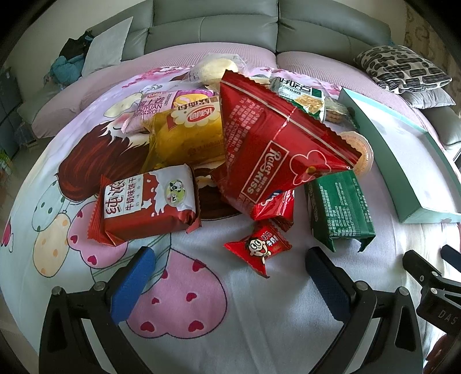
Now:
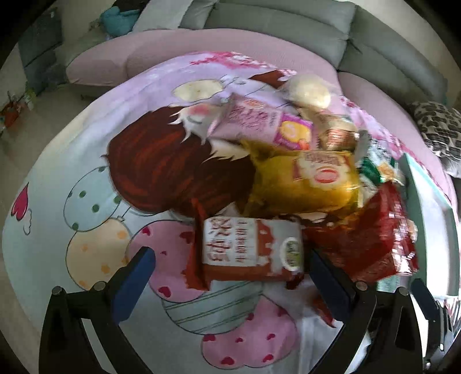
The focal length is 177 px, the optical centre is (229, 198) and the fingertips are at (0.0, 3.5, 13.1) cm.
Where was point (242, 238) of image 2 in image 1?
[131, 191]
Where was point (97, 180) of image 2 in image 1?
[51, 191]
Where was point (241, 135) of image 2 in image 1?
[143, 121]
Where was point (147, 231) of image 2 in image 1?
[80, 214]
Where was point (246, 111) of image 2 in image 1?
[147, 102]
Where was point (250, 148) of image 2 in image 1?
[150, 128]
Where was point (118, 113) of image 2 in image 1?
[67, 144]
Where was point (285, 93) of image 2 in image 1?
[194, 79]
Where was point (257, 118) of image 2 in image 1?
[155, 104]
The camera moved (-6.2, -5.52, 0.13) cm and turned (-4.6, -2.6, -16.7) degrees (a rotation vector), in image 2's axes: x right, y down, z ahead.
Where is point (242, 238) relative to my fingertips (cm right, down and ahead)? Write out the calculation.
Match in image 1: (131, 191)
Lens distortion: too large to triangulate
Depth by eye ≈ 10.4 cm
Right of the camera = (x - centre x) * depth / focal length = (242 - 229) * 10.4 / 177 = 0.8 cm
Down from the camera = (y - centre y) * depth / focal length = (238 - 198) * 10.4 / 177 = 2.4 cm
From the fingertips = (right, down, depth) - fingertips = (0.8, 2.4, 10.4) - (0.0, 3.5, 13.1) = (0.8, -1.1, -2.7) cm
Between the fingers? maybe
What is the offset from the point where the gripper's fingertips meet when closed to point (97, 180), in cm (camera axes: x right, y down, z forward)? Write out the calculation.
Match in image 1: (51, 191)
Lens distortion: too large to triangulate
Depth by eye ≈ 12.2 cm
Right of the camera ≈ -11.5 cm
Down from the camera ≈ -1.6 cm
From the fingertips = (right, down, depth) - fingertips = (-11.5, -1.6, 12.2) - (0.0, 3.5, 13.1) = (-11.5, -5.1, -0.9) cm
Between the fingers? no
